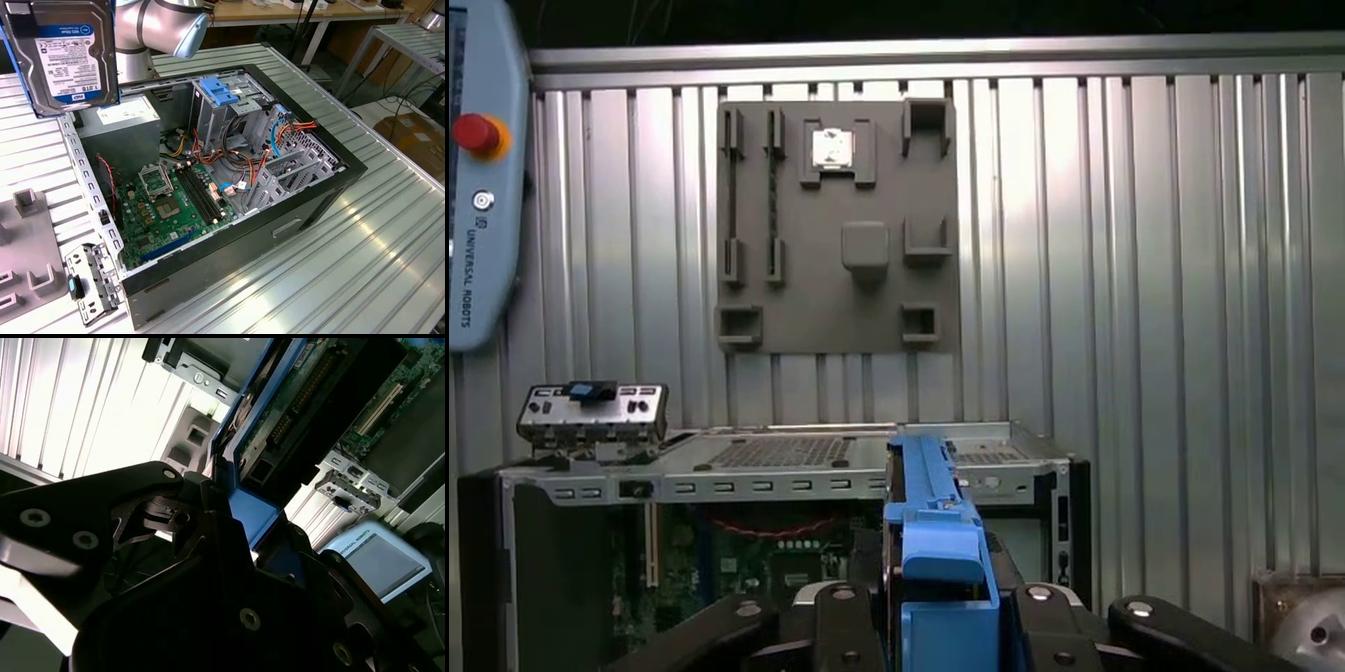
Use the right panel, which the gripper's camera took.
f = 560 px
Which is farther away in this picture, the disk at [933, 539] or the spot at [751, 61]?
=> the spot at [751, 61]
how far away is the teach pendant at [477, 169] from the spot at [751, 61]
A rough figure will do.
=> 24 centimeters
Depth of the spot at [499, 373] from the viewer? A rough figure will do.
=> 48 centimeters
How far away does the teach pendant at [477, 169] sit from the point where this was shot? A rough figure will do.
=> 44 centimeters
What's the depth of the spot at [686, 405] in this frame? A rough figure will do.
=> 49 centimeters
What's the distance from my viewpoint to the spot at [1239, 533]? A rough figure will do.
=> 50 centimeters
